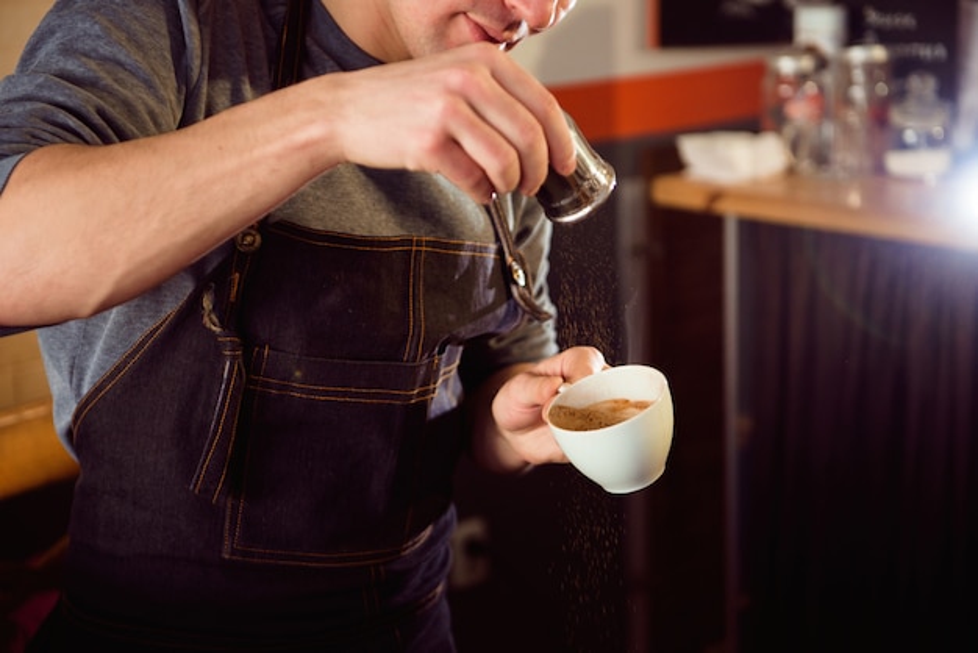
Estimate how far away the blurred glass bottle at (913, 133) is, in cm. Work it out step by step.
Opposite edges: (926, 72), (915, 179)
True span ≈ 28.8 cm
Span in the image = √((926 − 915)² + (179 − 72)²) = 108 px
Focal length ≈ 1070 px
Distance from the camera = focal length × true span / span in the image = 1070 × 28.8 / 108 = 285.3 cm
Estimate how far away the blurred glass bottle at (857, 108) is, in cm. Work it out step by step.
Opposite edges: (863, 44), (861, 173)
True span ≈ 36.1 cm
Span in the image = √((863 − 861)² + (173 − 44)²) = 129 px
Distance from the camera = focal length × true span / span in the image = 1070 × 36.1 / 129 = 299.4 cm
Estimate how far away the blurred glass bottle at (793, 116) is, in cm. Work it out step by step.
Opposite edges: (804, 47), (804, 171)
True span ≈ 35.6 cm
Span in the image = 171 − 47 = 124 px
Distance from the camera = focal length × true span / span in the image = 1070 × 35.6 / 124 = 307.2 cm
